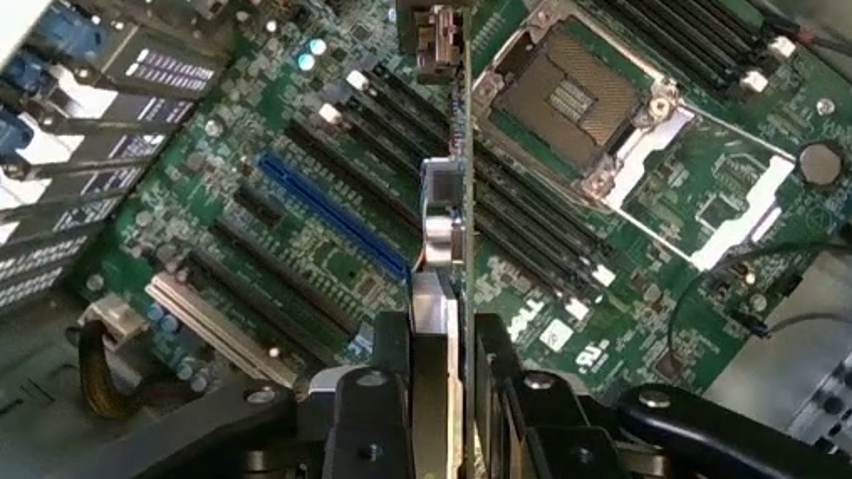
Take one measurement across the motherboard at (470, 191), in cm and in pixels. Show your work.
True size ≈ 29.5 cm
Opposite edges: (236, 7), (710, 381)
Size in the image = sqrt((710 - 236)^2 + (381 - 7)^2) = 604 px
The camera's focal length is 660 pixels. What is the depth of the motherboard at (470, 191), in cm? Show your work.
Depth = focal length * true size / size in the image = 660 * 29.5 / 604 = 32.2 cm
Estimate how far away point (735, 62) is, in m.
0.313
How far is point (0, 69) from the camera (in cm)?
18.0
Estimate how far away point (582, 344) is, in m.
0.322
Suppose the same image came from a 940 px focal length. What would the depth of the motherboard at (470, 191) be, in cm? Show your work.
Depth = focal length * true size / size in the image = 940 * 29.5 / 604 = 45.9 cm
